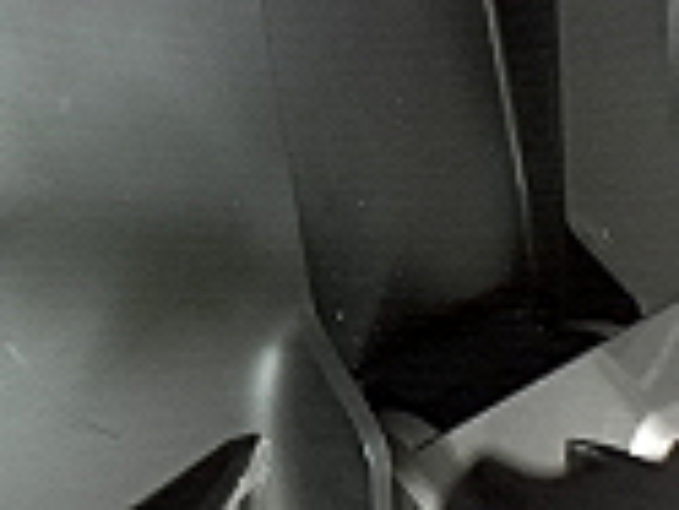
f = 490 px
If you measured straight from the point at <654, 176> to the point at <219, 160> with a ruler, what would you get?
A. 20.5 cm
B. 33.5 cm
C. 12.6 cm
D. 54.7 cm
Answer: B
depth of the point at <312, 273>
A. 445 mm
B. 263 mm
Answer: B
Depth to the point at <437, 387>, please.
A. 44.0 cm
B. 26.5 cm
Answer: B
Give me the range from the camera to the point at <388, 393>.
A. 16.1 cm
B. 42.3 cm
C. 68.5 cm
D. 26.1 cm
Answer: D
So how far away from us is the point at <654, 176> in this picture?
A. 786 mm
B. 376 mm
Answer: B
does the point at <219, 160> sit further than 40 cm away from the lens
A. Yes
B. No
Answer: B
